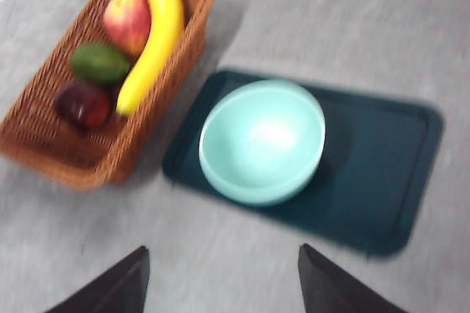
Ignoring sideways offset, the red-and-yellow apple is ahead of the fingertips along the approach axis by 41.0 centimetres.
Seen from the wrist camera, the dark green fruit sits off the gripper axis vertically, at 2.4 centimetres up.
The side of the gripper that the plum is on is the left.
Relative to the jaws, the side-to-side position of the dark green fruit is 15.3 centimetres left.
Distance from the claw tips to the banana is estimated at 40.6 centimetres.
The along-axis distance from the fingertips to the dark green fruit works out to 38.7 centimetres.
